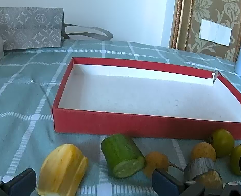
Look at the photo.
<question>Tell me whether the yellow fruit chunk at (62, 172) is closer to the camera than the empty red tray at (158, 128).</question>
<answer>yes</answer>
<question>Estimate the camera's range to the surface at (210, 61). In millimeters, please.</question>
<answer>Looks like 631 mm.</answer>
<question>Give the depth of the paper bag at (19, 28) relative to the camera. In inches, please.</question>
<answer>It's roughly 18.4 in from the lens.</answer>
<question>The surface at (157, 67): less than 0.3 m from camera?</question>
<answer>no</answer>
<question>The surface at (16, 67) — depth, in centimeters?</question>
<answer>Approximately 38.3 cm.</answer>
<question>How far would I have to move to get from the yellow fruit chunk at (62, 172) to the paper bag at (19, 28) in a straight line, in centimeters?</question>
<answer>Just about 48.3 cm.</answer>
